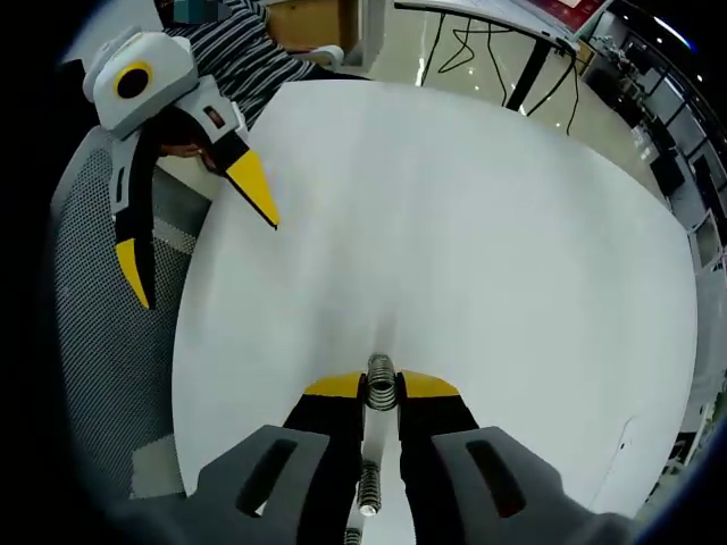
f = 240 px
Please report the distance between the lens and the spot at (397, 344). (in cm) Approximately 17.3 cm.
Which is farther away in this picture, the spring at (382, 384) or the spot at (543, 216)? The spot at (543, 216).
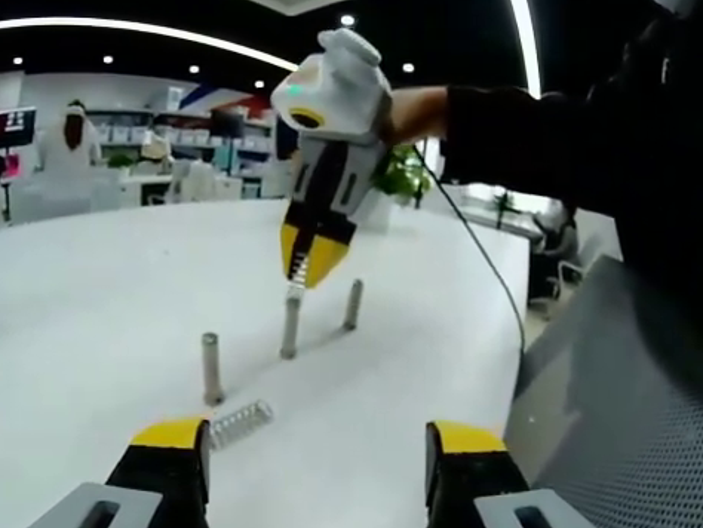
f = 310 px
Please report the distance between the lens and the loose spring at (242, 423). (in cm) Approximately 18.8 cm.
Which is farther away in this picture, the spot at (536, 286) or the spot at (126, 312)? The spot at (536, 286).
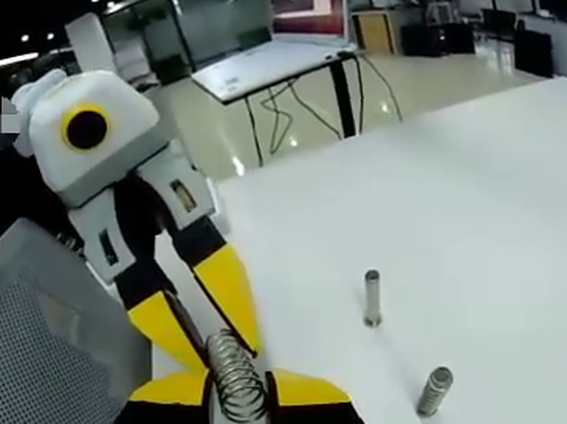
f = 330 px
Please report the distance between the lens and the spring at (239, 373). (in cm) Approximately 11.3 cm.
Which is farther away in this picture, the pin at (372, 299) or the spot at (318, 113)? The spot at (318, 113).
